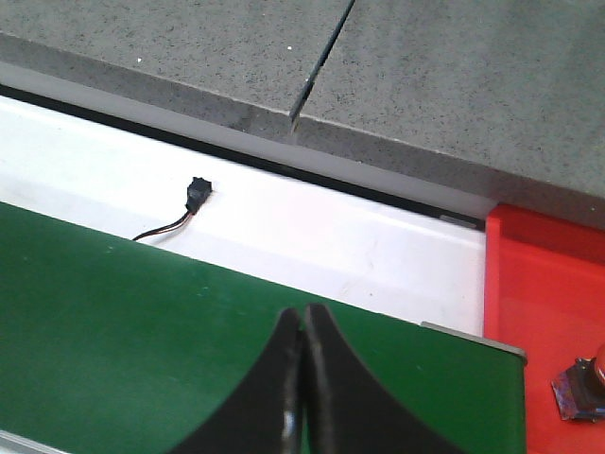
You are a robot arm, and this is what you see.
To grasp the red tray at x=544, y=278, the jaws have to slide right.
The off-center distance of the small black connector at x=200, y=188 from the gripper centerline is 11 cm left.
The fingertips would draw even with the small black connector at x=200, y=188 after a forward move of 37 cm.
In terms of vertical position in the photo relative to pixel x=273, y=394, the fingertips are further up.
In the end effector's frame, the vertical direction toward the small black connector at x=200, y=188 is down.
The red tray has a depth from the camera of 47 cm.
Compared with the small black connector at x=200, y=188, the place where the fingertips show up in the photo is lower.
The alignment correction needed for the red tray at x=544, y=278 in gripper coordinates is 24 cm right and 15 cm down.
